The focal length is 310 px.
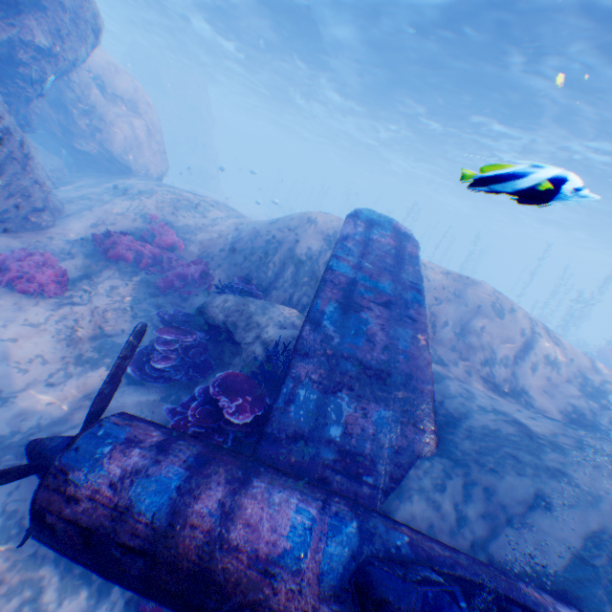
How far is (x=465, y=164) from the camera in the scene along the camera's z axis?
31.8 m

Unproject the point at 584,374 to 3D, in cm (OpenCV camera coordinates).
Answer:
(681, 167, 748)

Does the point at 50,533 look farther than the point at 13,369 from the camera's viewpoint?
No

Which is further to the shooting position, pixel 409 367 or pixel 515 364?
pixel 515 364

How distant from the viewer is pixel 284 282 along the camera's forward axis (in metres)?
8.98

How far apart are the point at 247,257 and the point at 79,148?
10817 millimetres

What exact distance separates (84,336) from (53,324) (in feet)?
2.01

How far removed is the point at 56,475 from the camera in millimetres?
2854

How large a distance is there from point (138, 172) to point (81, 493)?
16.3 meters

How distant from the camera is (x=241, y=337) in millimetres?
6355

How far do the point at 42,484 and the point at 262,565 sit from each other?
85.5 inches

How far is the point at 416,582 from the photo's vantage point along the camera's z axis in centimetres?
266

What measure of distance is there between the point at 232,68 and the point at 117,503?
126 feet

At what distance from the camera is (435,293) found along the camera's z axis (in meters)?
8.39

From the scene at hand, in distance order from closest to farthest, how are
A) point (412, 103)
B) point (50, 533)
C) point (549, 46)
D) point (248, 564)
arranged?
1. point (248, 564)
2. point (50, 533)
3. point (549, 46)
4. point (412, 103)

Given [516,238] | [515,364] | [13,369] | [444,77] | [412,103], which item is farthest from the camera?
[516,238]

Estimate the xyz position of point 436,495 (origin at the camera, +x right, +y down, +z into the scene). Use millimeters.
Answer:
(1750, 2544, 4102)

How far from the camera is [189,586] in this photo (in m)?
2.59

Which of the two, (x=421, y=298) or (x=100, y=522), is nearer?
(x=100, y=522)

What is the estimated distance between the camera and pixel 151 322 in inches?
295

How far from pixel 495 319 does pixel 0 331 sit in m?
10.7

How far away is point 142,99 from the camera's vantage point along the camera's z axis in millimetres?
16406

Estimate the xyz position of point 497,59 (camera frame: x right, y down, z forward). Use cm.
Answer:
(909, -1167, 1451)
